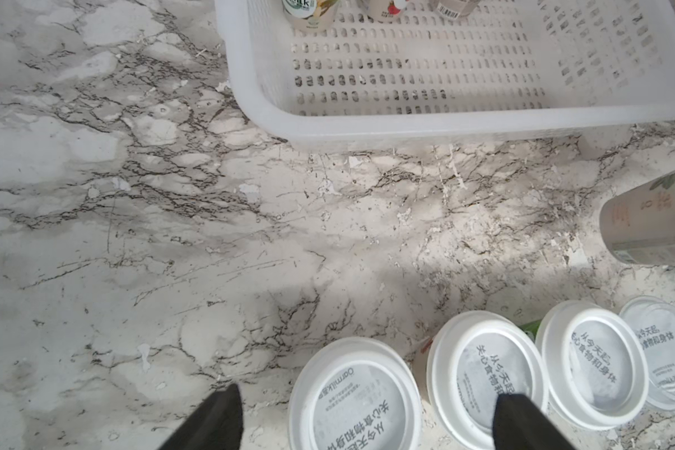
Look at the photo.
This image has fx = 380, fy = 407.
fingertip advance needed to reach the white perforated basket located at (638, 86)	24.5 centimeters
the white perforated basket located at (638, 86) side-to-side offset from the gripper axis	Right: 21.9 centimeters
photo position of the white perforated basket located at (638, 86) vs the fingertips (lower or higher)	Higher
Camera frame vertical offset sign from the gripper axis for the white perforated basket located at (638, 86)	Up
